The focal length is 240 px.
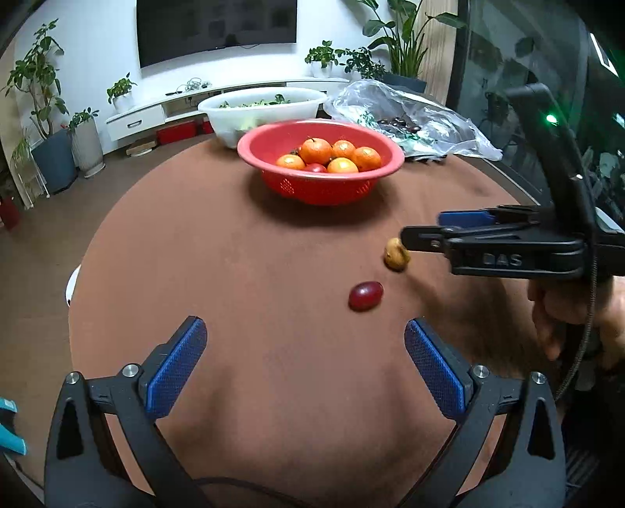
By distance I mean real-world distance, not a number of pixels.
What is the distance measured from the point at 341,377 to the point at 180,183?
34.6cm

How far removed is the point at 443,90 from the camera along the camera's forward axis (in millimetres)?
1894

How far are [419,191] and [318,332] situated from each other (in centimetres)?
26.8

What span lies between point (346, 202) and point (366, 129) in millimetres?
155

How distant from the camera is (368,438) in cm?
11.8

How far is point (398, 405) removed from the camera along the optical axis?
133mm

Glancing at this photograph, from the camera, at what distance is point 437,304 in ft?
0.633

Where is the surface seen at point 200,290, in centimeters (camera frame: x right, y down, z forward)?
(-9.5, 3.5, 19.9)

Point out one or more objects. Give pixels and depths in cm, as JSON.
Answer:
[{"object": "brown table", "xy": [250, 249], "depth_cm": 23.5}]

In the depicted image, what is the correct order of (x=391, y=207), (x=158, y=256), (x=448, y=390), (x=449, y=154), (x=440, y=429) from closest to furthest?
(x=448, y=390), (x=440, y=429), (x=158, y=256), (x=391, y=207), (x=449, y=154)

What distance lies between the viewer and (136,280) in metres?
0.200

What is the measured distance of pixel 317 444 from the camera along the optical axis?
0.116 m

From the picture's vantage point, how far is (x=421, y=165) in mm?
396

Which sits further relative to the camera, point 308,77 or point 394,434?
point 308,77

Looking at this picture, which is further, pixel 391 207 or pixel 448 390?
pixel 391 207

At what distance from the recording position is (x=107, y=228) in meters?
0.256

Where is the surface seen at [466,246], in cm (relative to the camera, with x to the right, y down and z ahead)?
(10.2, -0.3, 12.8)

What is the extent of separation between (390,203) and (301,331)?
211 mm
